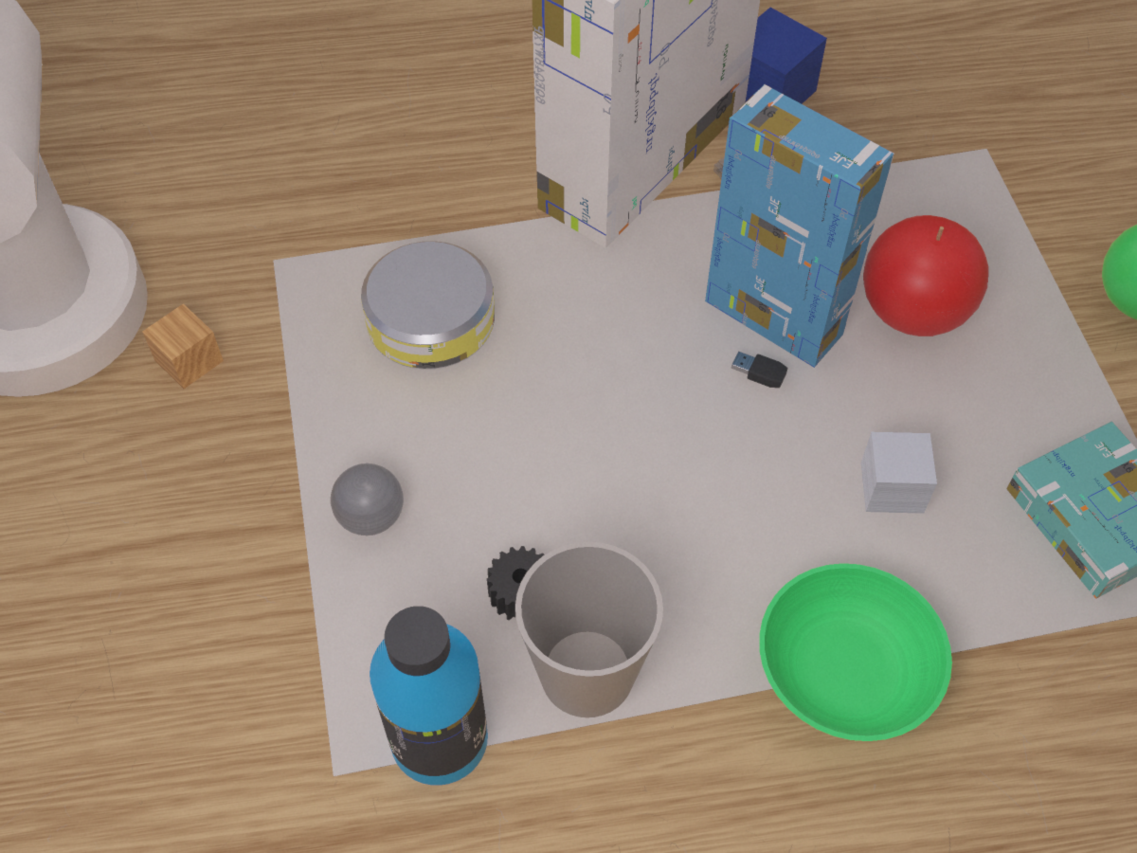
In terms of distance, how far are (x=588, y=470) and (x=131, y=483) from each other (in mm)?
281

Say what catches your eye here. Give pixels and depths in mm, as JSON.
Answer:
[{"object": "USB stick", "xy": [761, 369], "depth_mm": 873}, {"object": "cup", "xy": [588, 625], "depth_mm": 773}]

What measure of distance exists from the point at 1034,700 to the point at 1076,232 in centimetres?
35.6

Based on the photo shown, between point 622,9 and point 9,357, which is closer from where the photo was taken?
point 622,9

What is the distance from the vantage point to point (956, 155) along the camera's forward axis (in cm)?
98.8

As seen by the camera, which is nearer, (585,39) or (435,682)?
(435,682)

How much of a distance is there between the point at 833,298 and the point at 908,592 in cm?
18.4

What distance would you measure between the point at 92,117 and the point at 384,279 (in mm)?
298

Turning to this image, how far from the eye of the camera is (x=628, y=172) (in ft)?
2.961

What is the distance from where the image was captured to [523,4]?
1078 mm

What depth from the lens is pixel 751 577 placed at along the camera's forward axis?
0.802 metres

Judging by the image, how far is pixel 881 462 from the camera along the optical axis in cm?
80.4

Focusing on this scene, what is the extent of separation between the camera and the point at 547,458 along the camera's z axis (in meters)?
0.847

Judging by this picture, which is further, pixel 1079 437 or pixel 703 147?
pixel 703 147

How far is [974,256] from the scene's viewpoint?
851 mm

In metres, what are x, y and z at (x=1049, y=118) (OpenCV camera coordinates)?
(0.356, -0.227, 1.009)

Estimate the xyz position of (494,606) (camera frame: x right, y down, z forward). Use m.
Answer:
(-0.043, 0.104, 0.791)

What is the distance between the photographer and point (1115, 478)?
0.809 m
